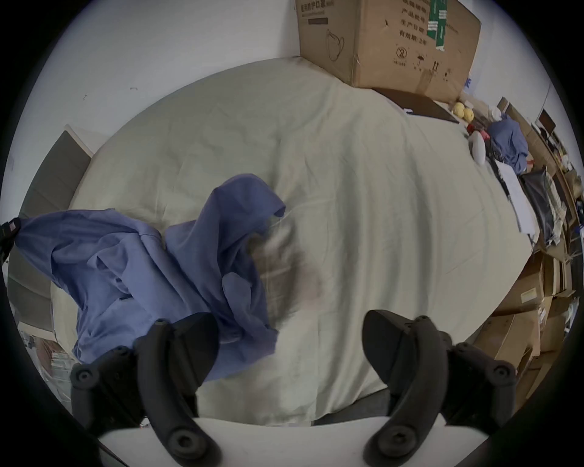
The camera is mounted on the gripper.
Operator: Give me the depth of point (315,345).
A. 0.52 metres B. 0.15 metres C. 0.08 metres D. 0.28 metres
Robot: B
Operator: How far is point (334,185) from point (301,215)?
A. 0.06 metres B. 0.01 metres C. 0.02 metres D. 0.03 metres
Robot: A
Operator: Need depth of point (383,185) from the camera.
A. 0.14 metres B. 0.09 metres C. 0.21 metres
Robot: C
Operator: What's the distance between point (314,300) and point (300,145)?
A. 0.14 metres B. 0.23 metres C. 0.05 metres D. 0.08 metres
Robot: B
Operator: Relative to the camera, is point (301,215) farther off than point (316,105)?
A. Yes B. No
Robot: B
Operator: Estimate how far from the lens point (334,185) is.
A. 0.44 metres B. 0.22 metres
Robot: B
